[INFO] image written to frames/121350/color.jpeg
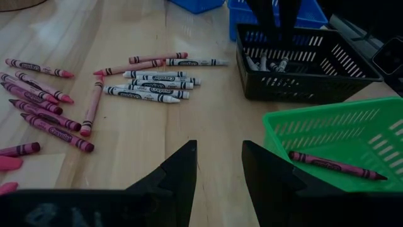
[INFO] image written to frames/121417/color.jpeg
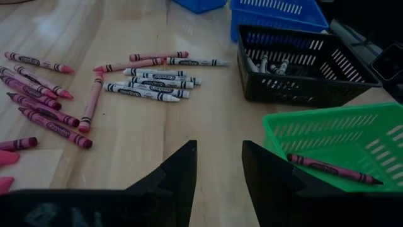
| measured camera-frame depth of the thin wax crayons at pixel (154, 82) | 25.6cm |
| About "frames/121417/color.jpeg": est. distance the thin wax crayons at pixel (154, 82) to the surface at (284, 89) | 15.6cm |
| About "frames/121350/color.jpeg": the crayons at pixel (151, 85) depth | 25.7cm |
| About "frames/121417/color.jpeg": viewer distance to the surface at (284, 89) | 23.3cm |
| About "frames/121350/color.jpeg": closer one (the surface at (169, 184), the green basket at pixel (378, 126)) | The surface at (169, 184) |
